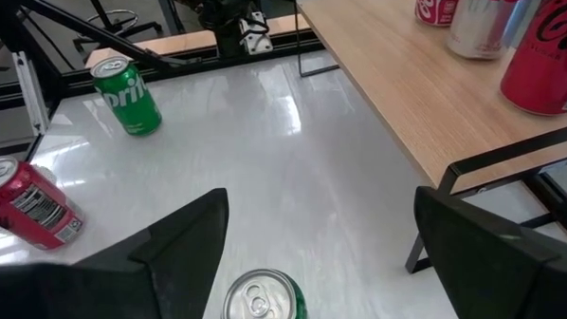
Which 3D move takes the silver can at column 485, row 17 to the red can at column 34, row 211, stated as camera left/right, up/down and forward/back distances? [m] 0.498 to the left; 0.207 down; 0.039 forward
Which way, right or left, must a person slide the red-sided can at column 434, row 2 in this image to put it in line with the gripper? left
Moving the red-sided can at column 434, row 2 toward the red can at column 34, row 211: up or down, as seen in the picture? down
